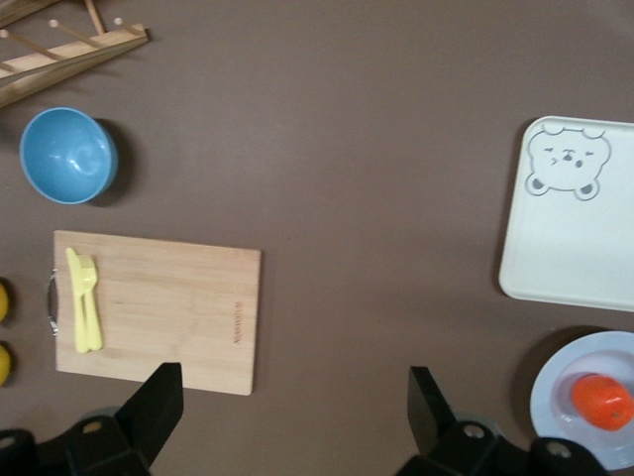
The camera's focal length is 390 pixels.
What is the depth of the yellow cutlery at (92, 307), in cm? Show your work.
Physical span ~ 15.3 cm
Edge pixels: (87, 255), (96, 349)
Span in pixels = sqrt((96 - 87)**2 + (349 - 255)**2) = 94 px
Depth = focal length * physical span / span in pixels = 390 * 15.3 / 94 = 63.5 cm
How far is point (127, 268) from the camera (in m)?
0.60
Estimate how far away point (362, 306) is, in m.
0.60
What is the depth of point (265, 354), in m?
0.62
